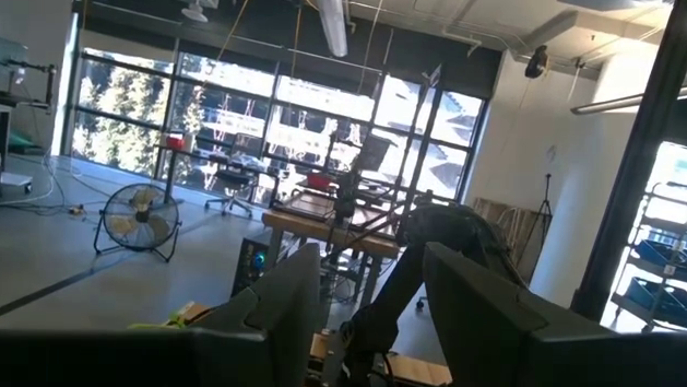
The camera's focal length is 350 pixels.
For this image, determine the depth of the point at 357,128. ~460 cm
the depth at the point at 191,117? ~465 cm
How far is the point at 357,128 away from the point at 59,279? ~338 cm
